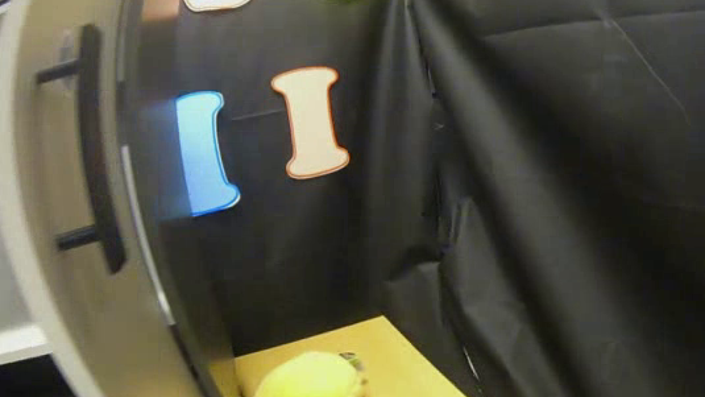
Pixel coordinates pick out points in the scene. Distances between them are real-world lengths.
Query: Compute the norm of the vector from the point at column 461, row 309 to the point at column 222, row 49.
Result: Between the point at column 461, row 309 and the point at column 222, row 49, the distance is 37.2 inches.
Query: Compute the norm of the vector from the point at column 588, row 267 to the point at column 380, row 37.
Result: Between the point at column 588, row 267 and the point at column 380, row 37, the distance is 34.2 inches.
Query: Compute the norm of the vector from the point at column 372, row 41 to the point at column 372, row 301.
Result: Between the point at column 372, row 41 and the point at column 372, row 301, the distance is 32.1 inches.
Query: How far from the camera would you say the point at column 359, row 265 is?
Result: Relative to the camera, the point at column 359, row 265 sits at a depth of 44.5 inches.
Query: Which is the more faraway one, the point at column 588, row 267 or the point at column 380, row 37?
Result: For the point at column 588, row 267 versus the point at column 380, row 37, the deeper object is the point at column 380, row 37.
